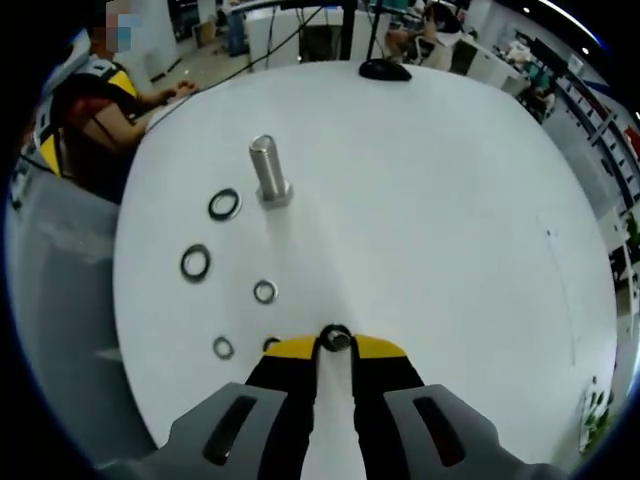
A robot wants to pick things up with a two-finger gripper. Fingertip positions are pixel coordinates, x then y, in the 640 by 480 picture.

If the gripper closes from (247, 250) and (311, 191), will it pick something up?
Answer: No

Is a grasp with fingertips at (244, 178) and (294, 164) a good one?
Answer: Yes

